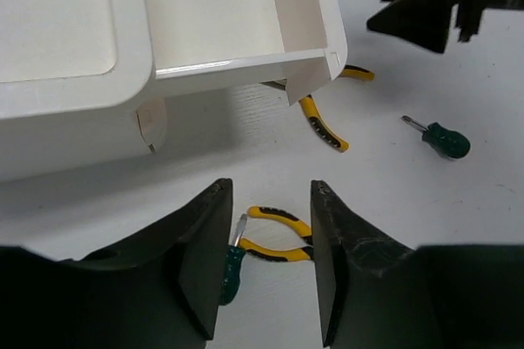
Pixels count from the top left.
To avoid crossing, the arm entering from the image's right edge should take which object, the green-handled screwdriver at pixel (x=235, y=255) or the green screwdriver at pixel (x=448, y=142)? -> the green screwdriver
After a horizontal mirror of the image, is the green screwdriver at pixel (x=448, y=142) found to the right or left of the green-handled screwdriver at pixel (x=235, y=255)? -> left
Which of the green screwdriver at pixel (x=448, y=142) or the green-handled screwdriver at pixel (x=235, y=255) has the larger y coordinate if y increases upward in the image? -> the green screwdriver
